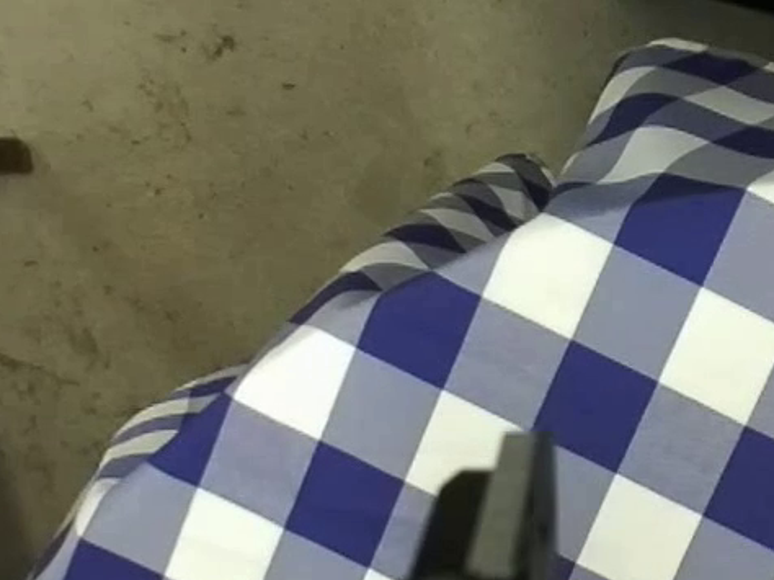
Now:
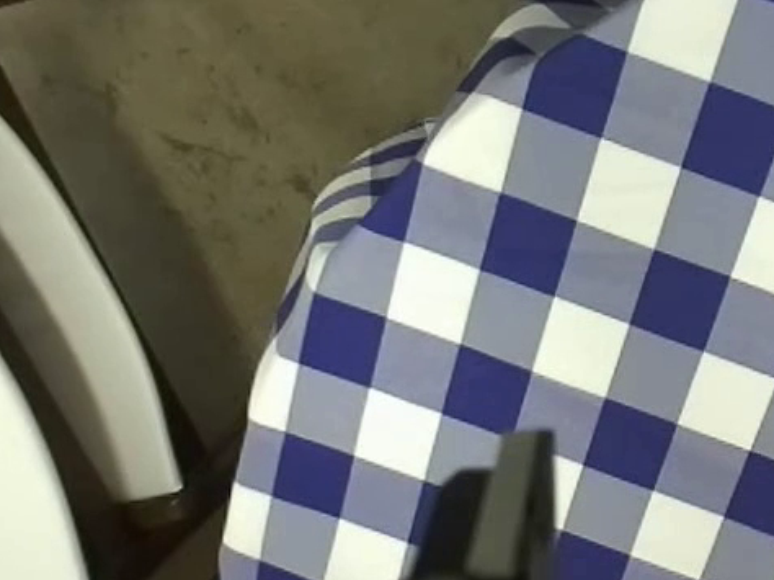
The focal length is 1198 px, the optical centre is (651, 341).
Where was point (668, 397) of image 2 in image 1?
out of view
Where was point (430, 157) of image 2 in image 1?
[242, 392]
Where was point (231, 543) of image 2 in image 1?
out of view
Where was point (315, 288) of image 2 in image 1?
[83, 531]
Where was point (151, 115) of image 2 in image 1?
out of view
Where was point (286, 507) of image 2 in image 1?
out of view
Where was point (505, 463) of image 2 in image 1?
on the gripper
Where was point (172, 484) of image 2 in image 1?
out of view
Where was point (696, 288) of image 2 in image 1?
hidden
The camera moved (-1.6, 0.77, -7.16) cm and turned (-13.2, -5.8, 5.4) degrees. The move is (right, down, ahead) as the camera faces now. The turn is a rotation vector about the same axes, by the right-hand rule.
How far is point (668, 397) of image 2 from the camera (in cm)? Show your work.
Match in image 1: out of view, so can't triangulate
Depth: about 62.7 cm
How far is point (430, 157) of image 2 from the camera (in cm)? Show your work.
Match in image 1: (242, 392)
Lens distortion: small
With the camera's turn undone = (242, 392) rotated by (13.2, 5.8, -5.4) degrees = (363, 148)
Disparity in x = 363 - 430 = -67 px
Pixels from centre = 363 - 651 = -288 px
Depth = (focal length * move right - pixels from centre * move ahead) / disparity = (1198 * (-1.6) - (-288) * (-7.16)) / (-67) = (-1916.8 - 2062.08) / (-67) = -3978.88 / (-67) = 59.4 cm
